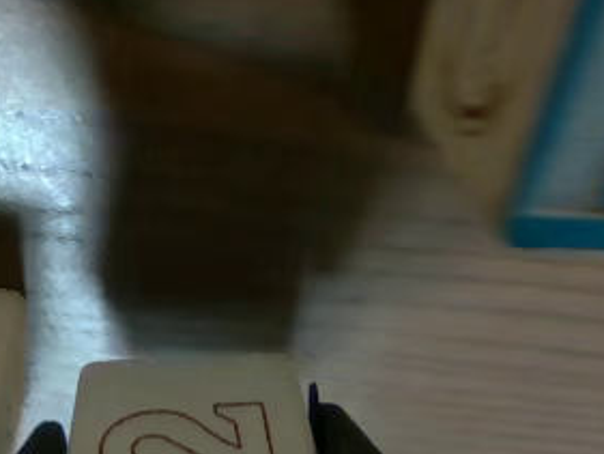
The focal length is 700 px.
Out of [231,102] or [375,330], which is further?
[375,330]

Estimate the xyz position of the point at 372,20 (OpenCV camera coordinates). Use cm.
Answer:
(0.8, -2.5, 8.7)

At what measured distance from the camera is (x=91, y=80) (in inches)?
3.33

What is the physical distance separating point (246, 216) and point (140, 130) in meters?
0.020

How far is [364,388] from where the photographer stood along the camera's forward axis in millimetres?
125

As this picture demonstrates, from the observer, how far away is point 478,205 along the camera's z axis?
0.073 meters

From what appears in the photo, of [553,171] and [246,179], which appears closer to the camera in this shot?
[553,171]

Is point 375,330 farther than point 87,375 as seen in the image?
Yes

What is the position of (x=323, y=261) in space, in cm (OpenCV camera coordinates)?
(0.3, 0.5, 10.7)

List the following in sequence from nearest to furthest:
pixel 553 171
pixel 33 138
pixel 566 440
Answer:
pixel 553 171, pixel 33 138, pixel 566 440

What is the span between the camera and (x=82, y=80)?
0.084 m

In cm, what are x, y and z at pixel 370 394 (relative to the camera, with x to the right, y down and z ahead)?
(1.1, 2.9, 12.6)

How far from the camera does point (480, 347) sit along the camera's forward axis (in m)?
0.123

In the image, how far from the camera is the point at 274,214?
10.1 cm

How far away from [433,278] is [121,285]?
48 millimetres

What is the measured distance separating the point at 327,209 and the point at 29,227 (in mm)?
43

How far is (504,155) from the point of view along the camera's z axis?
2.68 inches

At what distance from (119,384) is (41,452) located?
0.013 m

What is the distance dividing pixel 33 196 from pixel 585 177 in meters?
0.067

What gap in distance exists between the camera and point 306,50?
0.088m

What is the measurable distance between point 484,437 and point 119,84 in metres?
0.095

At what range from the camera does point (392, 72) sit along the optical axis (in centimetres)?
9.2

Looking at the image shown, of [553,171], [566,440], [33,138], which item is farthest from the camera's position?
[566,440]
